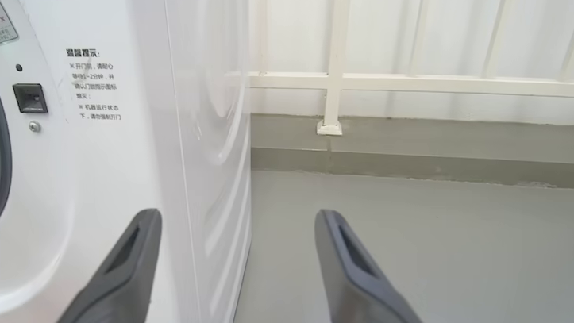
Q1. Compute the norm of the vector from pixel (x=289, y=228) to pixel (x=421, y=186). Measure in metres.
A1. ~0.376 meters

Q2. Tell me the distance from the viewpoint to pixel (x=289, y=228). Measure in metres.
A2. ~0.832 meters

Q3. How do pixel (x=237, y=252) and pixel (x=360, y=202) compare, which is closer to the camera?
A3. pixel (x=237, y=252)

